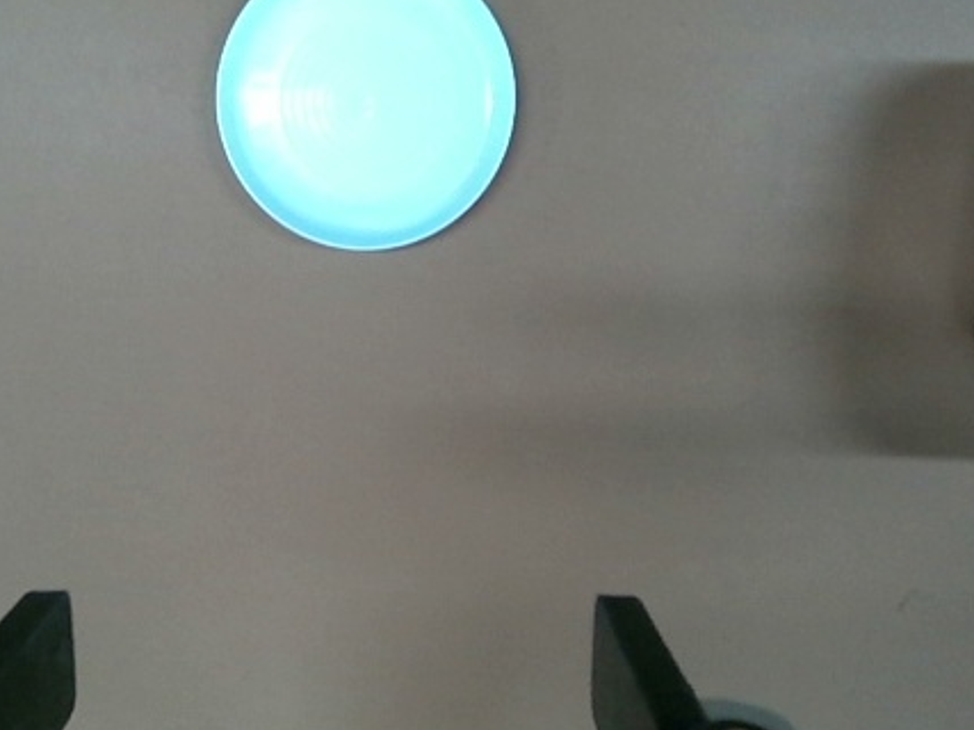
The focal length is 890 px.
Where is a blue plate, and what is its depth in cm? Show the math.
Position in the image: (368, 90)
Endpoints: (217, 98), (514, 98)
Apparent size = 514 - 217 = 297 px
Real size ≈ 18.5 cm
Depth = focal length × real size / apparent size = 890 × 18.5 / 297 = 55.4 cm
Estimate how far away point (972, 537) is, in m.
0.60
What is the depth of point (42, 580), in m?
0.62
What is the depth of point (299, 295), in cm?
58.3
